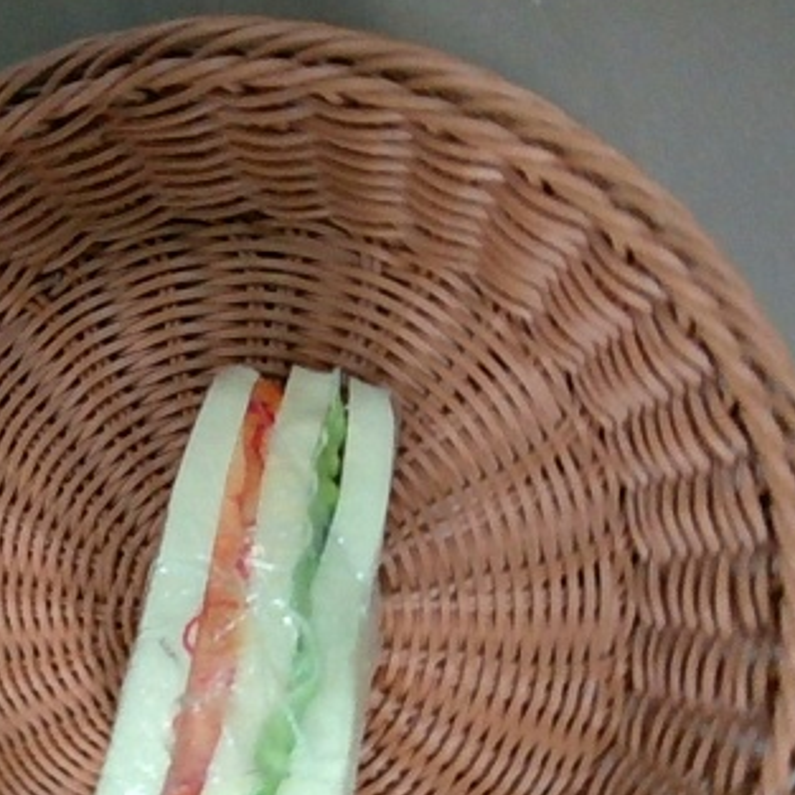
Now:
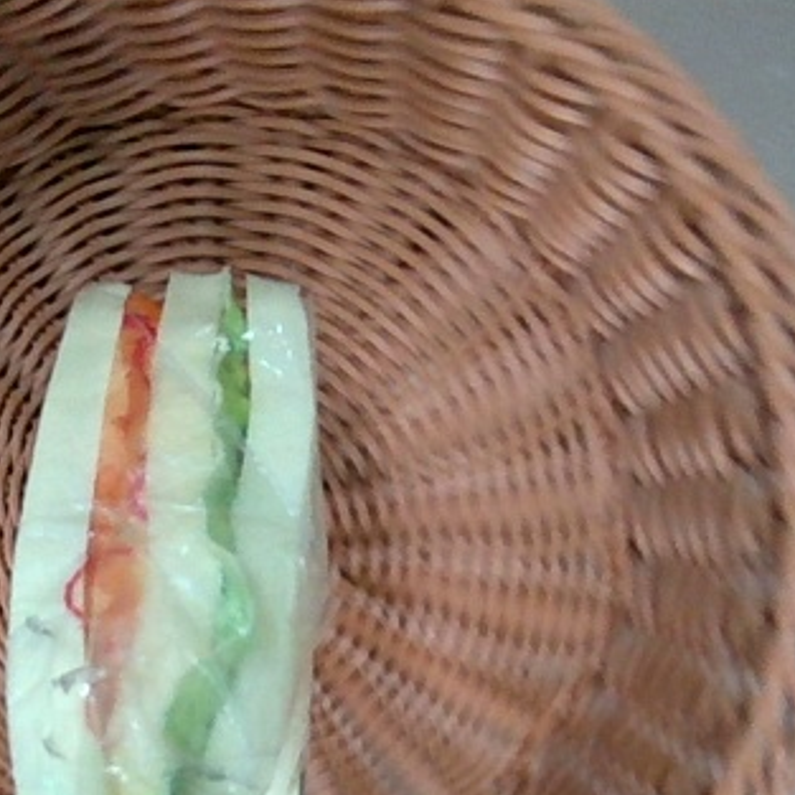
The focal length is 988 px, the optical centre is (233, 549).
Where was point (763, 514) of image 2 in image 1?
[758, 680]
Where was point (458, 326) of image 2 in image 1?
[499, 457]
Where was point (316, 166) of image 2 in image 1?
[392, 293]
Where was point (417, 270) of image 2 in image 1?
[470, 403]
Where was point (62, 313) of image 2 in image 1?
[129, 386]
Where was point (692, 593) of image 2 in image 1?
[680, 735]
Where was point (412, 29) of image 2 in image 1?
[508, 198]
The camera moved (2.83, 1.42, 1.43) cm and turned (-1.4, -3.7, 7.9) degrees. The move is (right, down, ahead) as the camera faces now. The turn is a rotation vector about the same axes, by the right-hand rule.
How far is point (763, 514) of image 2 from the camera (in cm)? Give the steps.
Same point in image 1: (758, 680)
Lens distortion: small
With the camera's turn undone = (758, 680) rotated by (1.4, 3.7, -7.9) degrees = (854, 580)
Shift in x = 854 - 763 = 91 px
Pixels from centre = 854 - 233 = 621 px
Depth = (focal length * move right - pixels from centre * move ahead) / shift = (988 * 2.83 - 621 * 1.43) / 91 = (2796.04 - 888.03) / 91 = 1908.01 / 91 = 21.0 cm
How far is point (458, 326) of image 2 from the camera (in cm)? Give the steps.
Same point in image 1: (499, 457)
Lens distortion: small
With the camera's turn undone = (499, 457) rotated by (1.4, 3.7, -7.9) degrees = (552, 390)
Shift in x = 552 - 458 = 94 px
Pixels from centre = 552 - 233 = 319 px
Depth = (focal length * move right - pixels from centre * move ahead) / shift = (988 * 2.83 - 319 * 1.43) / 94 = (2796.04 - 456.17) / 94 = 2339.87 / 94 = 24.9 cm
